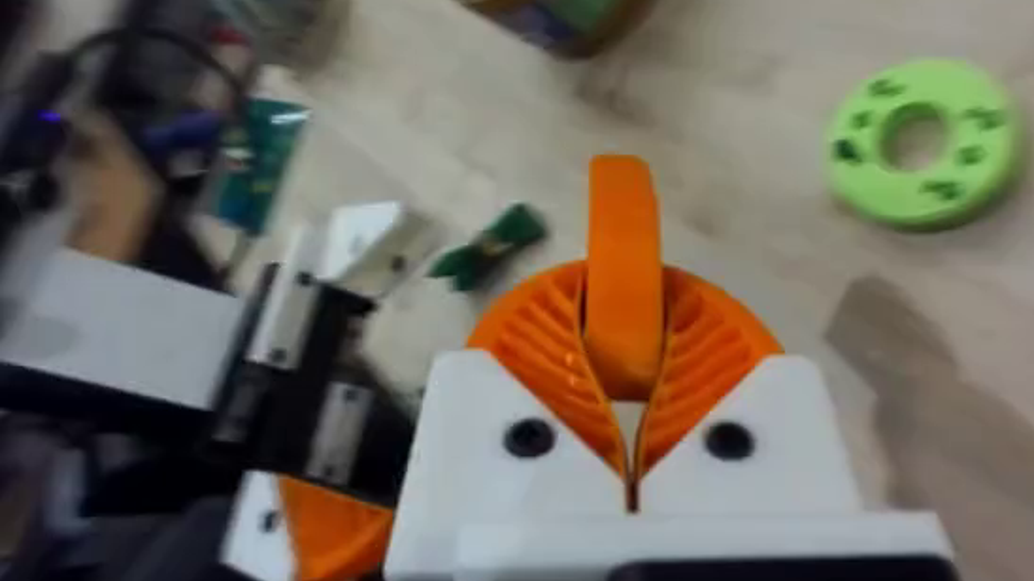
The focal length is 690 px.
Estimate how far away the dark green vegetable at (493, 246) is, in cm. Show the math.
True size ≈ 8.6 cm
Opposite edges: (447, 279), (538, 215)
Size in pixels = sqrt((538 - 447)^2 + (279 - 215)^2) = 111 px
Distance = focal length * true size / size in pixels = 690 * 8.6 / 111 = 53.5 cm
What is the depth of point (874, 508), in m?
0.323
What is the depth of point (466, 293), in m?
0.554
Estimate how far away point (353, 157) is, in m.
0.729
